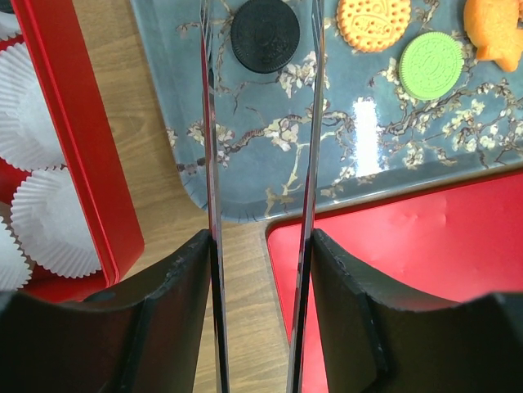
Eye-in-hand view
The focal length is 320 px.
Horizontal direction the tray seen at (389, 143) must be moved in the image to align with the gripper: left.
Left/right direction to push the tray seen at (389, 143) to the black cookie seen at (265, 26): left.
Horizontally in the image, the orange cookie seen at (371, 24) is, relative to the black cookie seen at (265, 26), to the right.
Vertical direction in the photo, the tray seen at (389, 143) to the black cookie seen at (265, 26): up.
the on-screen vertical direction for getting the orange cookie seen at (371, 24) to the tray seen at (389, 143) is down
